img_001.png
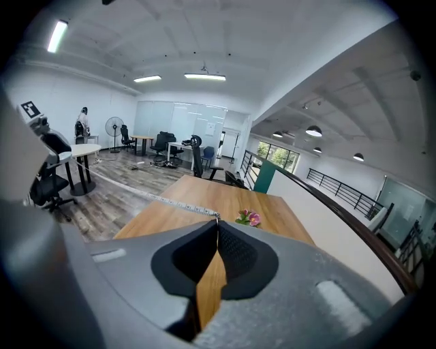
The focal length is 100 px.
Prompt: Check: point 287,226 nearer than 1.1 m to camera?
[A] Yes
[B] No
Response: [A]

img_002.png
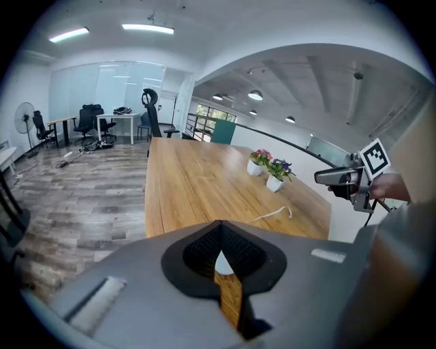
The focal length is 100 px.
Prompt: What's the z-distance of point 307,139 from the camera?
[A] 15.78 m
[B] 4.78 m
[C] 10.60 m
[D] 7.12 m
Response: [B]

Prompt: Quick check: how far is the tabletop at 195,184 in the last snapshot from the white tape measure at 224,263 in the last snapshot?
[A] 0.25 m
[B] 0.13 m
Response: [A]

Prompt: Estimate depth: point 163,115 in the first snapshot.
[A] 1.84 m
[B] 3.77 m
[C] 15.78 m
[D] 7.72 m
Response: [B]

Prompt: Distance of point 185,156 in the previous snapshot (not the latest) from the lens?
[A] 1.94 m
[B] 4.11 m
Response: [B]

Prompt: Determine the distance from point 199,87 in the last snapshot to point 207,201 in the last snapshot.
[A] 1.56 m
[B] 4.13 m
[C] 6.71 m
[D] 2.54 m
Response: [C]

